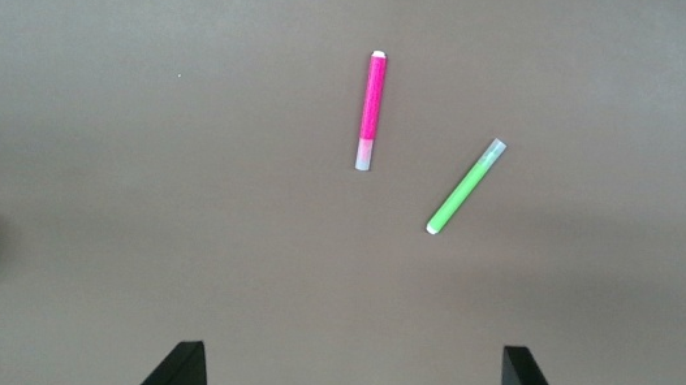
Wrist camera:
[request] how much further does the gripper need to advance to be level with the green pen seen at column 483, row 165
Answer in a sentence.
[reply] Along the gripper's pointing direction, the green pen seen at column 483, row 165 lies ahead of the fingertips by 411 millimeters.
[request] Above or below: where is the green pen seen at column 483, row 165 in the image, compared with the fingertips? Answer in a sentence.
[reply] The green pen seen at column 483, row 165 appears above the fingertips in the image.
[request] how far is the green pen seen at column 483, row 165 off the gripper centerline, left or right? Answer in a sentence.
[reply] The TCP must translate sideways to align with the green pen seen at column 483, row 165, by 118 millimeters right.
